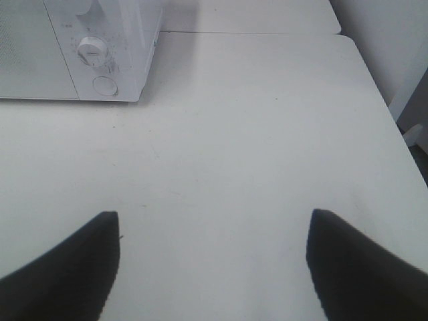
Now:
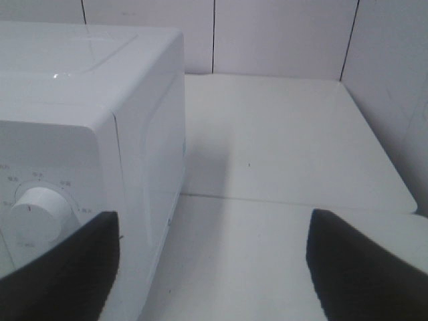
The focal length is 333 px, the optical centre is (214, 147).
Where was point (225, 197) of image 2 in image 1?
[196, 32]
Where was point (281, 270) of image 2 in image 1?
[236, 70]
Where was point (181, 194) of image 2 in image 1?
[161, 30]
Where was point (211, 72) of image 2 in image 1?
out of view
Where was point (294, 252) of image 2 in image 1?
[246, 60]
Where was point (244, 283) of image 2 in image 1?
[210, 78]
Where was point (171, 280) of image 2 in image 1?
[160, 79]
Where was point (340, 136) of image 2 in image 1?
out of view
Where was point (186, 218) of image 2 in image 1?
[167, 46]
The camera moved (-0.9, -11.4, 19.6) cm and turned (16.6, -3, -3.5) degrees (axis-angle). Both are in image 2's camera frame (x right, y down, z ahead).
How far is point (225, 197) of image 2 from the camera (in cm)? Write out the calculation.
Match in image 1: (196, 32)
Lens distortion: small
Corrected for the turn = (196, 32) rotated by (-16.6, 3, 3.5) degrees = (218, 132)
Parallax in y = 132 - 197 = -65 px
Pixels from centre = 132 - 147 = -15 px
Depth = (focal length × move down - pixels from centre × move ahead) / parallax = (333 × (-11.4) - (-15) × 19.6) / (-65) = (-3796.2 - (-294)) / (-65) = -3502.2 / (-65) = 53.9 cm
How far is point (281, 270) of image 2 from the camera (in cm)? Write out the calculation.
Match in image 1: (236, 70)
Lens distortion: small
Corrected for the turn = (236, 70) rotated by (-16.6, 3, 3.5) degrees = (255, 170)
Parallax in y = 170 - 270 = -100 px
Pixels from centre = 170 - 147 = 23 px
Depth = (focal length × move down - pixels from centre × move ahead) / parallax = (333 × (-11.4) - 23 × 19.6) / (-100) = (-3796.2 - 450.8) / (-100) = -4247 / (-100) = 42.5 cm
